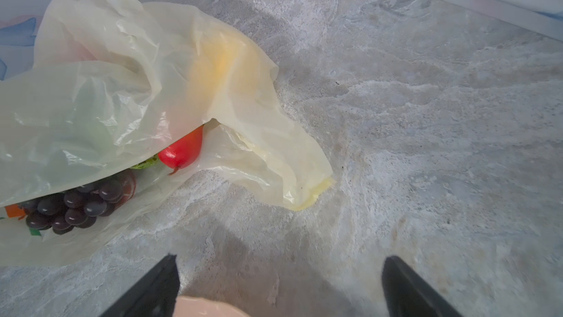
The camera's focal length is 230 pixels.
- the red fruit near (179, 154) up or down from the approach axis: down
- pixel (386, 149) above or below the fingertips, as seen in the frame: above
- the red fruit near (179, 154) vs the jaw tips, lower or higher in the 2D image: higher
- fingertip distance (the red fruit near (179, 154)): 17.7 centimeters
